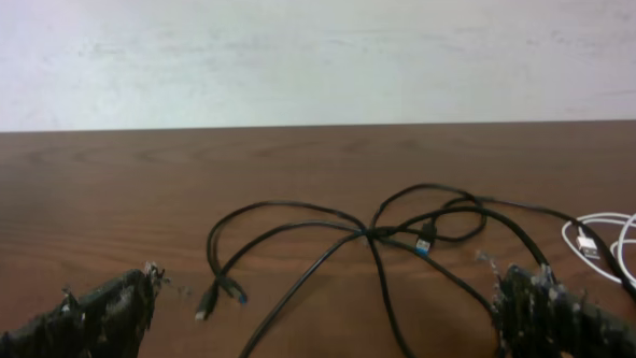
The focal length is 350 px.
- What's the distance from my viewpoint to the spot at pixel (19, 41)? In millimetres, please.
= 581
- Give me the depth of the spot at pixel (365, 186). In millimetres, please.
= 439
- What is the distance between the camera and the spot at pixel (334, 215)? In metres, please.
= 0.393
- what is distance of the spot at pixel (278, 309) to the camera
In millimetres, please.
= 288
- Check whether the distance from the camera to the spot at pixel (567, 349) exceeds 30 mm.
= Yes.
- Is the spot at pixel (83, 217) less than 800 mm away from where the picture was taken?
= Yes.
